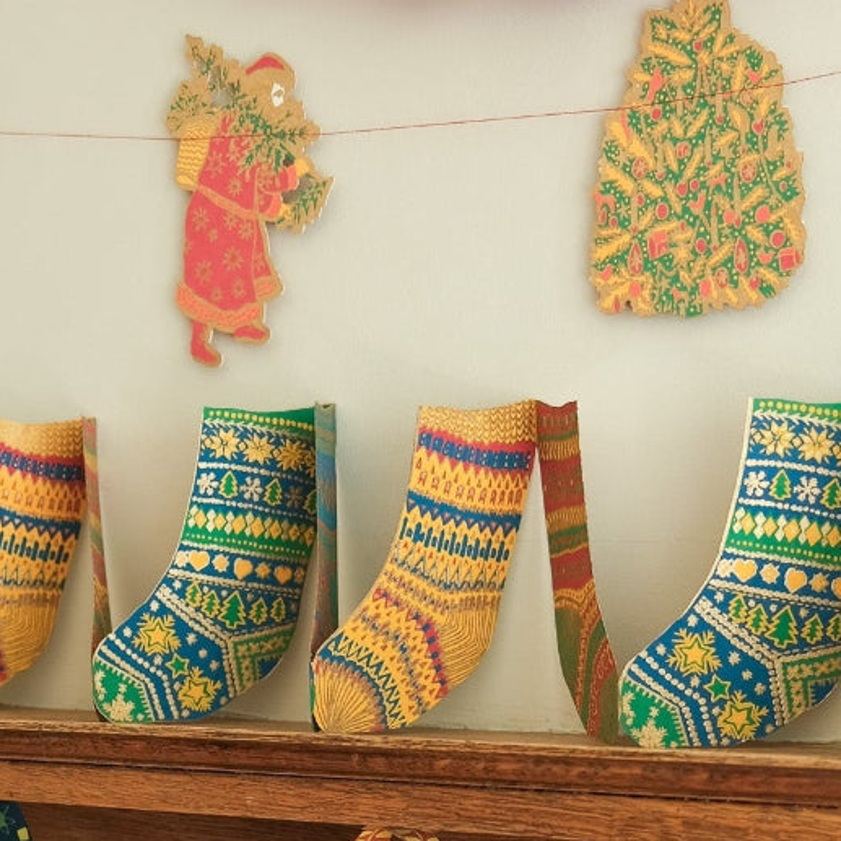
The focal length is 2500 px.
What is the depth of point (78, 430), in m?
1.490
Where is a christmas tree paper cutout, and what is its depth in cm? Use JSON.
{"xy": [698, 173], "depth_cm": 135.4}
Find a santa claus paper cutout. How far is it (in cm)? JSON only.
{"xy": [236, 187], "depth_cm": 147.3}
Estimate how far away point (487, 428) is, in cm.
135.8
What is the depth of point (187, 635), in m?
1.391
